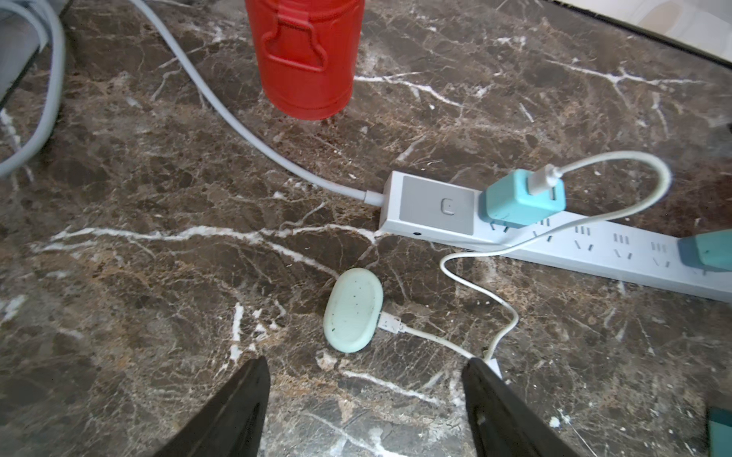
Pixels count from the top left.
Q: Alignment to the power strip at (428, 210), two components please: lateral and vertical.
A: 2.1 in to the right, 0.2 in up.
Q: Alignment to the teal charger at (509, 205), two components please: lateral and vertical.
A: 4.2 in to the right, 0.7 in up.
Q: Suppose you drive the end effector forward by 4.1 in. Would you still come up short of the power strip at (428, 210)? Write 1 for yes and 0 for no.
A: 1
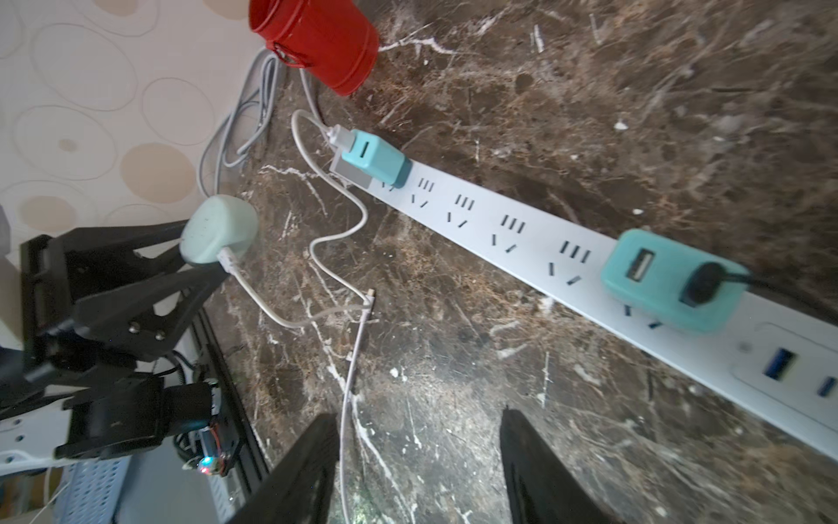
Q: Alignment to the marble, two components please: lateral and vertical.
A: 5.9 in to the right, 3.2 in up.
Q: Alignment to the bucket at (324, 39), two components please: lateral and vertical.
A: 4.2 in to the left, 5.8 in up.
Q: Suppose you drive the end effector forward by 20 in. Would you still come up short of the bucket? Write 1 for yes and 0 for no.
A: 0
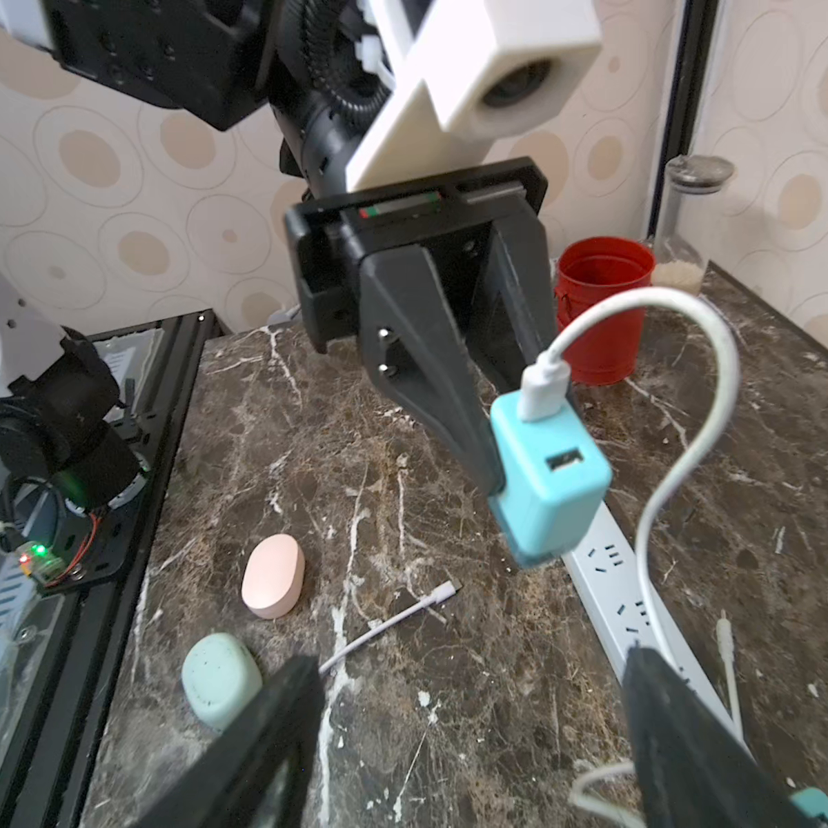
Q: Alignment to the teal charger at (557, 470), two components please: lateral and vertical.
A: 1.0 in to the right, 0.5 in up.
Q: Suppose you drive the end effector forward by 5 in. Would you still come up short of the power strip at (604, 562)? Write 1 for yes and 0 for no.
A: 1
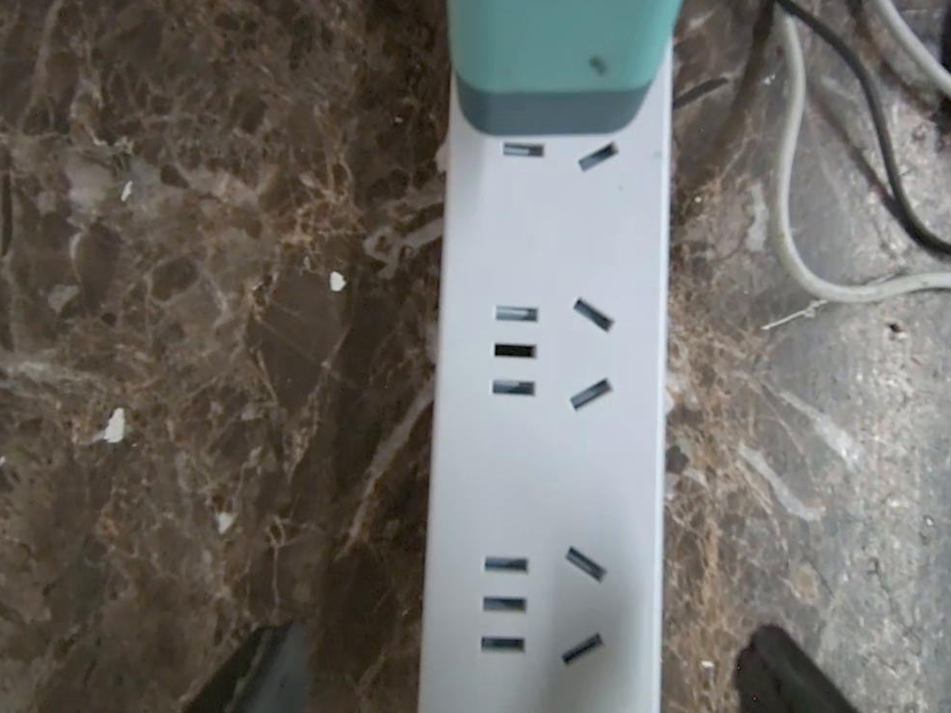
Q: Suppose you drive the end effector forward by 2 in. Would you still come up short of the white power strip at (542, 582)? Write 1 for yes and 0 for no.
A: 0
